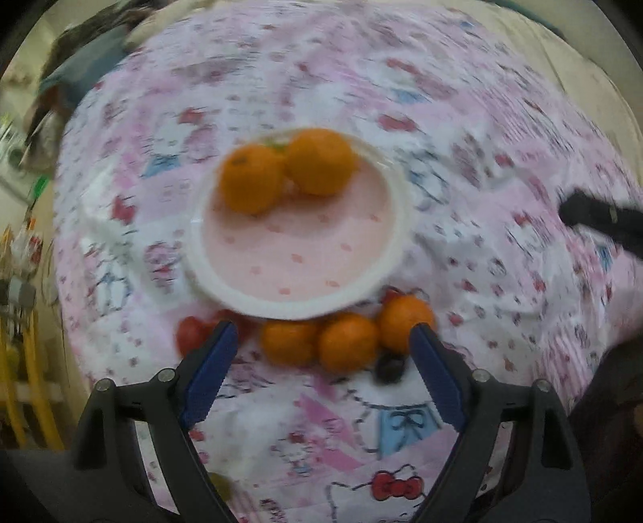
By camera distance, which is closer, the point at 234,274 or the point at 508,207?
the point at 234,274

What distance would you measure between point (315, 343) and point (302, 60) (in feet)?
1.198

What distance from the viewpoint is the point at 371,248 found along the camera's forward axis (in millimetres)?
195

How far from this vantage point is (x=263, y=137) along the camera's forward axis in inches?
9.30

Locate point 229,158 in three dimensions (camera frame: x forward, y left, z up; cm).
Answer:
(18.7, 7.9, 8.4)

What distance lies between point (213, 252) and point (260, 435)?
15.4 centimetres

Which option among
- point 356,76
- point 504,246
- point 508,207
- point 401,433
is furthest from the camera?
point 356,76

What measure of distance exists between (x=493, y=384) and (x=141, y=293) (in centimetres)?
25.7

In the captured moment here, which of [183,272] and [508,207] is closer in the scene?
[183,272]

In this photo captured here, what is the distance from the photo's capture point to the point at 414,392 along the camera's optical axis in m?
0.156

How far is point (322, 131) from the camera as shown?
19.8 cm

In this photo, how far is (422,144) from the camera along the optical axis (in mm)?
229

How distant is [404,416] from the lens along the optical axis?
0.148m

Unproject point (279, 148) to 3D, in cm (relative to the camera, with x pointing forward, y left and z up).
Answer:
(23.8, 4.5, 11.4)

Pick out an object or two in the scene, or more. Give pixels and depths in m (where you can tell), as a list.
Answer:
- green grape (221, 482)
- red tomato (193, 334): 0.160 m
- dark grape (388, 368): 0.161 m
- pink plate (297, 257): 0.204 m

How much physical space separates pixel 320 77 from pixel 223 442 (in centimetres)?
43.6

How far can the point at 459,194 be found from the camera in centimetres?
21.7

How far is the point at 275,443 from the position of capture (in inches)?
5.73
